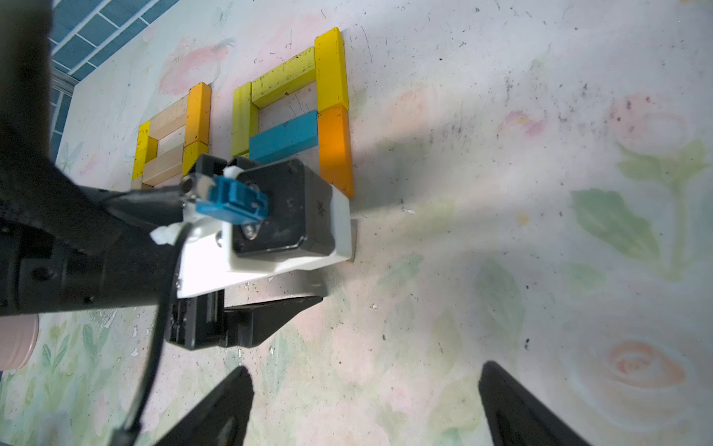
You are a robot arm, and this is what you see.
**Question:** Determine the physical width of the yellow block at <293, 75>. Use millimetres.
**Answer:** roughly 33 millimetres

**Question:** Find the real distance, not the image one, between the teal block at <288, 138> and the orange plank at <332, 119>. Use millimetres.
**Answer:** Best guess: 54 millimetres.

